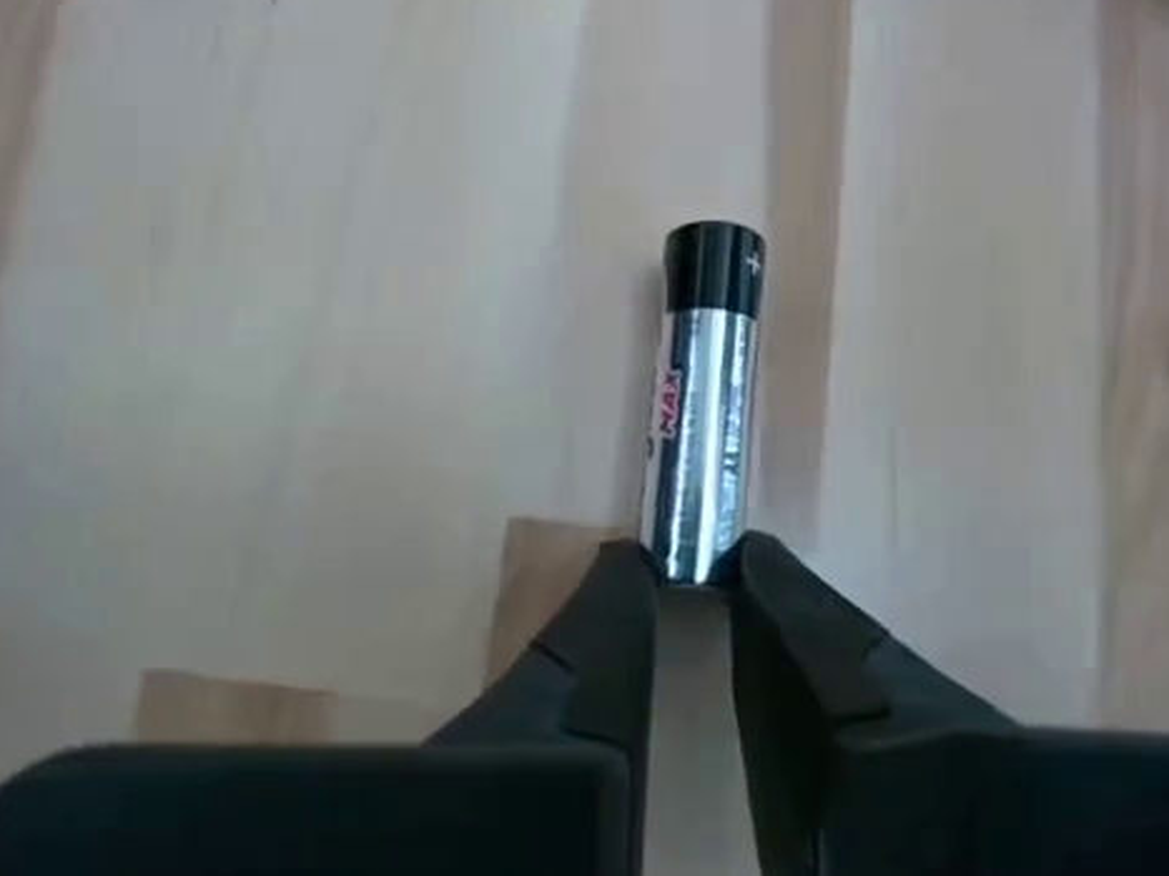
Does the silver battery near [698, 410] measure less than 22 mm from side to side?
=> yep
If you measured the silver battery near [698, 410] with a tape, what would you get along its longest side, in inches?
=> about 1.8 in
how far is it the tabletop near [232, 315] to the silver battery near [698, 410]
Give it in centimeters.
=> about 6.4 cm
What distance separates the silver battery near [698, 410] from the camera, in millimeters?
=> about 98 mm
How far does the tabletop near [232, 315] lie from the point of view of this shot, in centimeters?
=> about 10.9 cm
